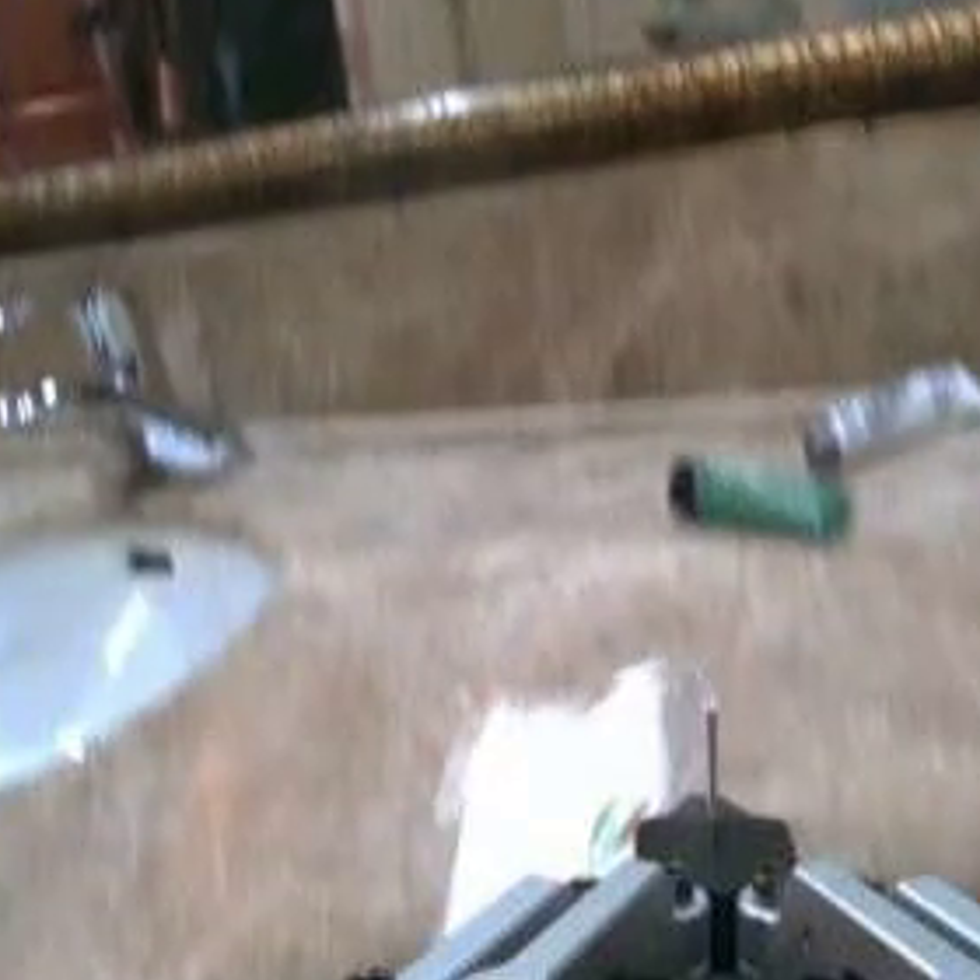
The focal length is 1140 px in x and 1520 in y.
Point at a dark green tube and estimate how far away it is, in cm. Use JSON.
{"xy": [729, 498], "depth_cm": 62.2}
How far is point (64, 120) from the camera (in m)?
2.334
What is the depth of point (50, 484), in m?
0.944
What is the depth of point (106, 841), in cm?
49.7
